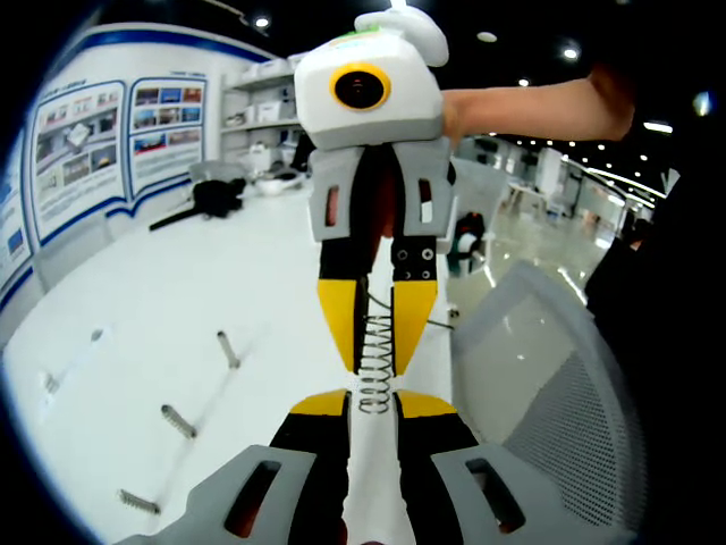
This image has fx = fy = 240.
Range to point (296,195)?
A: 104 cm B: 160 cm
A

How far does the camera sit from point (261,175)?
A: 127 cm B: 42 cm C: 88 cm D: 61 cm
A

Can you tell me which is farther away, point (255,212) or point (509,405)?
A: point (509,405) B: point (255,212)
B

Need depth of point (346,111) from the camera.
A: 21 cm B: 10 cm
B

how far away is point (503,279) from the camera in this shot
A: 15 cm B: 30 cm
B

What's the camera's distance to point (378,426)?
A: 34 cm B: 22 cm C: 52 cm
B

